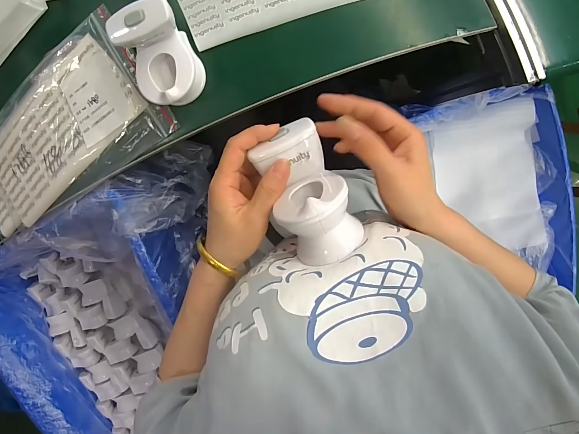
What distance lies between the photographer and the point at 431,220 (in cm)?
28.5

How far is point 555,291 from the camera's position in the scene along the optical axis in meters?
0.29

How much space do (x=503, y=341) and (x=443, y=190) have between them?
817 mm

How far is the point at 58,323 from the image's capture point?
26.70 inches

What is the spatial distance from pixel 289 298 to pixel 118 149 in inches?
10.90

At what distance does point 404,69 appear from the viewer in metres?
1.07

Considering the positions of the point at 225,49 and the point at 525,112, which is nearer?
the point at 225,49

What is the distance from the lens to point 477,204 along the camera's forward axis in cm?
92.4

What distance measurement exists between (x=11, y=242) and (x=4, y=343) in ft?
1.05

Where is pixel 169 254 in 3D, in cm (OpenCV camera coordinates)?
(-16.7, 5.3, 45.6)

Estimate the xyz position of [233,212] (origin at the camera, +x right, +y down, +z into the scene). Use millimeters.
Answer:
(-49, -4, 296)

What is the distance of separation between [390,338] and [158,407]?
212 mm

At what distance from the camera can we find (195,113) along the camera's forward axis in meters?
0.37

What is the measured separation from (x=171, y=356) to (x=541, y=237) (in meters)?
1.02

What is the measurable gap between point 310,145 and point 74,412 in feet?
2.72

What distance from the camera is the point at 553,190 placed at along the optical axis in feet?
2.63

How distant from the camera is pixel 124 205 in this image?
398 mm

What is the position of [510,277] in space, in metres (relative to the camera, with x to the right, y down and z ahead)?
(0.235, 0.060, 0.300)

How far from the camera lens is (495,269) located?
0.981 ft
